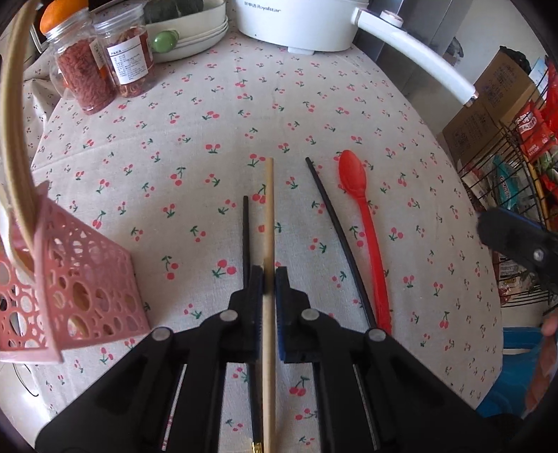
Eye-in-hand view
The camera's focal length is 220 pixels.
### How far away does the point at <154, 303> sit from the point where this was shot?
Depth: 0.132 m.

### Can you estimate how far the point at <377, 127> is from the point at <98, 167>?
It's about 0.315 m.

### The point at <377, 127> and the point at <98, 167>: which one is nearer to the camera?
The point at <98, 167>, by the look of it.

### i need the depth for the point at <176, 172>
Its depth is about 0.168 m.

